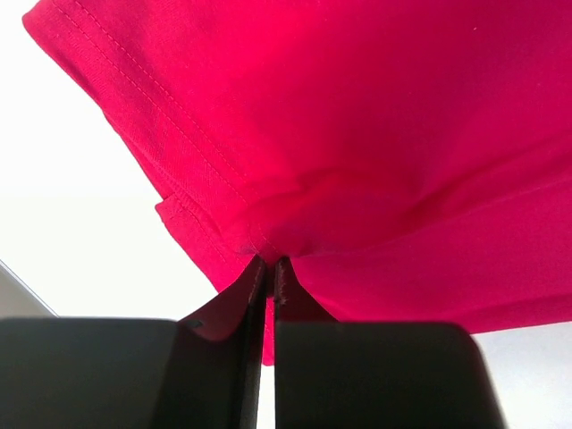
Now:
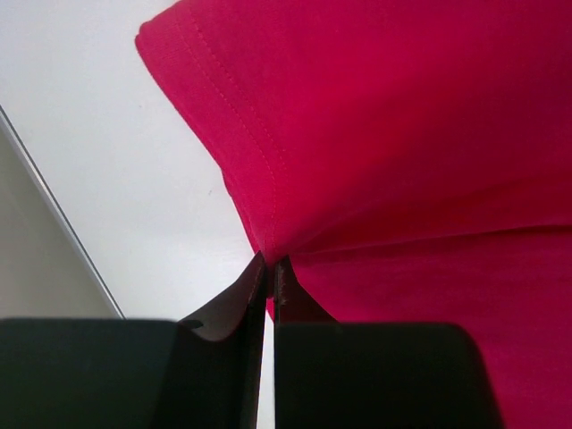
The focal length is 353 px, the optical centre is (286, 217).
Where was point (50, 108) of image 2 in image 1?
out of view
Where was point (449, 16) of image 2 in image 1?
out of view
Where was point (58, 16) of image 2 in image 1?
out of view
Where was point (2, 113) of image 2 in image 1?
out of view
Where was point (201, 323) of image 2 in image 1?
on the gripper
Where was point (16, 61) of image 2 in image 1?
out of view
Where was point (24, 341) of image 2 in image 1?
on the gripper
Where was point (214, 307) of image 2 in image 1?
on the gripper
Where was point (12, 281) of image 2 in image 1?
out of view
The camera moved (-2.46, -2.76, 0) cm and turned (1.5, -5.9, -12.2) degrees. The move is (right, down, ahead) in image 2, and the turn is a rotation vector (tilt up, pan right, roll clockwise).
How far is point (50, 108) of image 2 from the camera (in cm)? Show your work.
Match in image 1: out of view, so can't triangulate
Estimated depth ≈ 19.1 cm
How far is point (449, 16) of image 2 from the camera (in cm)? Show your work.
Match in image 1: out of view, so can't triangulate
Estimated depth ≈ 9.8 cm
